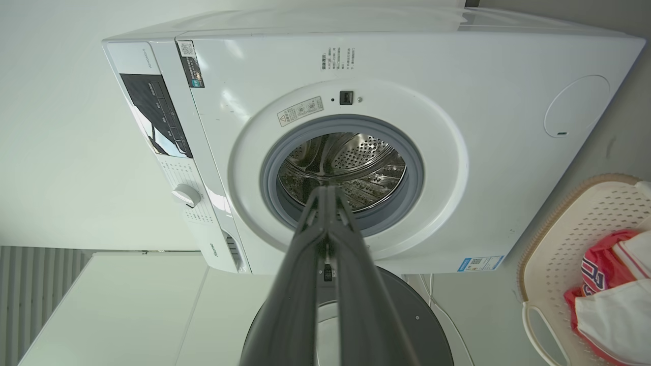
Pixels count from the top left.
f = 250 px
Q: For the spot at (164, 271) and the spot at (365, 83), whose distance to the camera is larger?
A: the spot at (164, 271)
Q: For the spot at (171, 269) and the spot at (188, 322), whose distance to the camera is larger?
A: the spot at (171, 269)
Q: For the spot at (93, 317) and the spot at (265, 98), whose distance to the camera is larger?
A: the spot at (93, 317)
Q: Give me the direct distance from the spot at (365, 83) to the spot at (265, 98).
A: 0.16 metres
